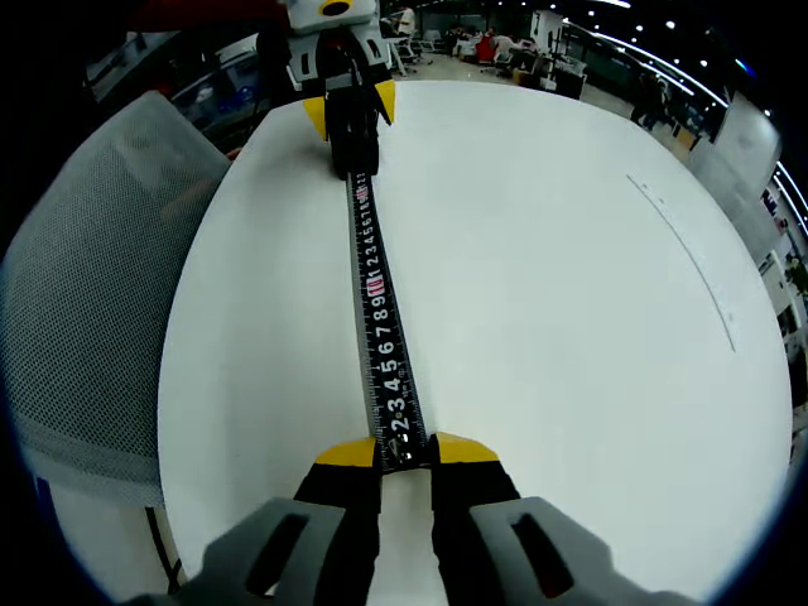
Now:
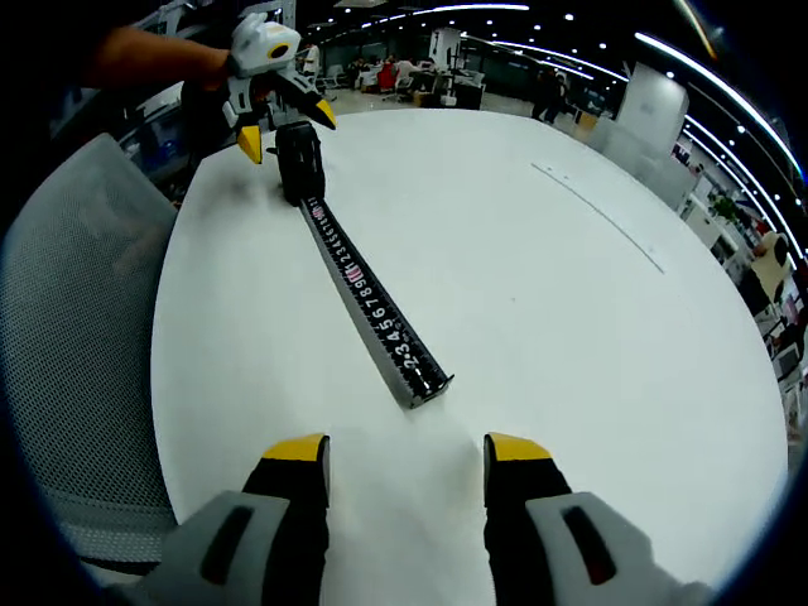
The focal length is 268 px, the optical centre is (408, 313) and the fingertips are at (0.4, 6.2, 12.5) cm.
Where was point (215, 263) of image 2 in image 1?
[253, 227]
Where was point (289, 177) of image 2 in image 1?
[337, 148]
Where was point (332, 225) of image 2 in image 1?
[371, 214]
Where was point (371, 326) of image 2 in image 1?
[370, 354]
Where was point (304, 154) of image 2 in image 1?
[353, 125]
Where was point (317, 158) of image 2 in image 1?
[370, 130]
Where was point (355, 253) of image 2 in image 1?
[383, 258]
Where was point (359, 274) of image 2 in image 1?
[380, 288]
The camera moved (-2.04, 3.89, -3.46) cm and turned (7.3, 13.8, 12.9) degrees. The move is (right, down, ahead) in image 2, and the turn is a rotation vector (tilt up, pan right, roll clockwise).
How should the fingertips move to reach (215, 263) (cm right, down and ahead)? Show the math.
In image 1: (253, 227)
Lens distortion: too large to triangulate
Depth ≈ 20.2 cm
Right of the camera ≈ -18.3 cm
Down from the camera ≈ -4.8 cm
Offset = (right, down, depth) − fingertips = (-18.3, -4.8, 20.2) − (0.4, 6.2, 12.5) = (-18.7, -11.0, 7.7) cm
Would closing now pinch that exact spot? no
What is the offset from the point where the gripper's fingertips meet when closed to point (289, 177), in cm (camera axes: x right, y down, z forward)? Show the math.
In image 1: (337, 148)
Lens distortion: too large to triangulate
Depth ≈ 23.7 cm
Right of the camera ≈ -12.6 cm
Down from the camera ≈ -14.4 cm
Offset = (right, down, depth) − fingertips = (-12.6, -14.4, 23.7) − (0.4, 6.2, 12.5) = (-13.0, -20.6, 11.2) cm
Would closing now pinch that exact spot? no
